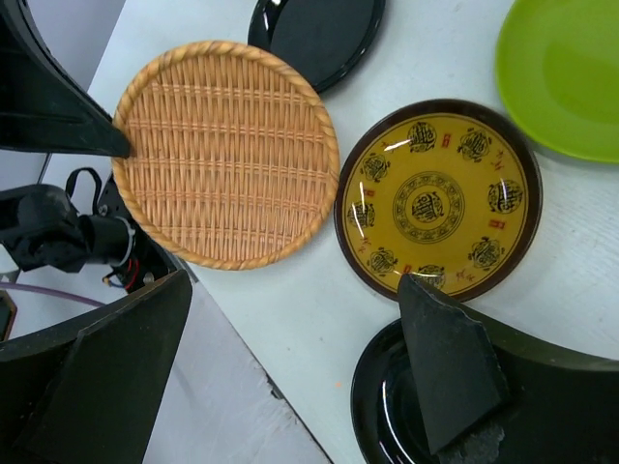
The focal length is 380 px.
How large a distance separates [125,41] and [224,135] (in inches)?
15.67

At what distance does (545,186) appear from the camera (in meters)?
0.247

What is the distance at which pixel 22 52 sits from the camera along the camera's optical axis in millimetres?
235

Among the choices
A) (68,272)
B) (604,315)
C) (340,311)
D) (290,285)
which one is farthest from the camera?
(68,272)

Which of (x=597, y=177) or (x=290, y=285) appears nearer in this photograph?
(x=597, y=177)

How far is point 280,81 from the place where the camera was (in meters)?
0.275

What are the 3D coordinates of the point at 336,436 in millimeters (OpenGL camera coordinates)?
(22, -169, -320)

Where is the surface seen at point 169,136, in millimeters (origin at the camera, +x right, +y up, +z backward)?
(-108, 78, -290)

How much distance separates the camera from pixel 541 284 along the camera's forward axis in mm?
244

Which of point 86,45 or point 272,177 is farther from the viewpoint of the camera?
point 86,45

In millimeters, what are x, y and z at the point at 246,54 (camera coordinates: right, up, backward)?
(-44, 128, -262)

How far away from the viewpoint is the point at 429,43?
29.7cm

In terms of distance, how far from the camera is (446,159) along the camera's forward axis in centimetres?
28.0

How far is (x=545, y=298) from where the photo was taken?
242 mm

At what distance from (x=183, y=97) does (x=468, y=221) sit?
0.742ft

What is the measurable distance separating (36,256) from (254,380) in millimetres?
262

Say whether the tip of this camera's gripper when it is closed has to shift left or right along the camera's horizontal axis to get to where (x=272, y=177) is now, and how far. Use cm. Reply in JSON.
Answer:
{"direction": "left", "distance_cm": 2.4}

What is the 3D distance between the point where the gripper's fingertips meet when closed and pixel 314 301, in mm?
196

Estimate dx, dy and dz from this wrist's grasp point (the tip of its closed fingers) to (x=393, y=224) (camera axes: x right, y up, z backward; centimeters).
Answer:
(7.2, 2.7, -15.0)

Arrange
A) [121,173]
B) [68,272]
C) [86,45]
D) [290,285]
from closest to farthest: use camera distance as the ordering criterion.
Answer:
[121,173]
[290,285]
[68,272]
[86,45]

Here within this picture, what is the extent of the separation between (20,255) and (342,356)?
340 millimetres

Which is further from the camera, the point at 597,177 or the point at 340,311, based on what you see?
the point at 340,311

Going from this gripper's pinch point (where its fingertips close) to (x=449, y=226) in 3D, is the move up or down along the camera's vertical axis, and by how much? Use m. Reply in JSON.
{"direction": "up", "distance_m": 0.025}

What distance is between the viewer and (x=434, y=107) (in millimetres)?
281

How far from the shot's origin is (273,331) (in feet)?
1.197

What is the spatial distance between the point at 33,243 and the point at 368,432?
36.8 cm

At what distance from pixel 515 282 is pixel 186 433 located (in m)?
0.379
